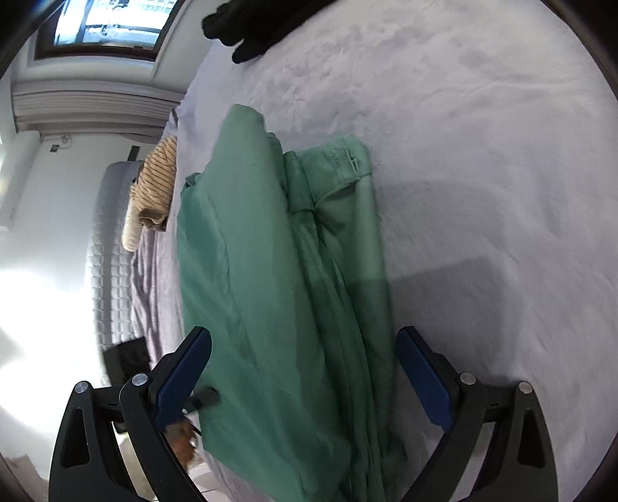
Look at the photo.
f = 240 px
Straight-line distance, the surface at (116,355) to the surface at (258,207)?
24.9 cm
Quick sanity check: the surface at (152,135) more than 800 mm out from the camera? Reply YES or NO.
YES
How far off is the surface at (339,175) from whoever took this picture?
12.9 cm
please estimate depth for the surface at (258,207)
11.6 cm
